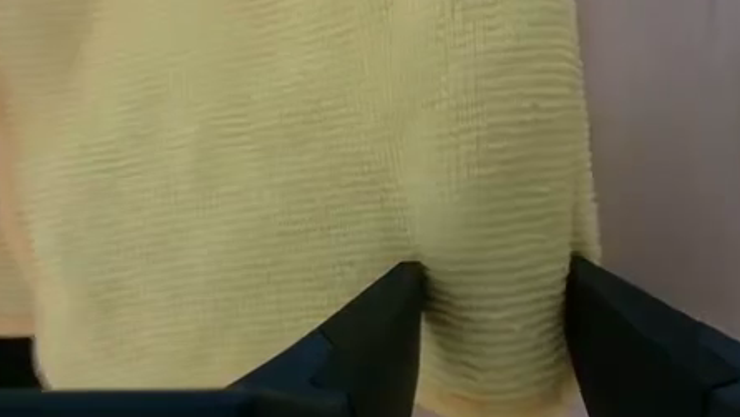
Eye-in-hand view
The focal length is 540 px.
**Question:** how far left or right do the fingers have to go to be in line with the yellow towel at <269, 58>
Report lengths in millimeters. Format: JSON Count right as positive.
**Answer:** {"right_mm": -47}

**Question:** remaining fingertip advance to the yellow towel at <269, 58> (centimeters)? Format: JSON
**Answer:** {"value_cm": 2.2}

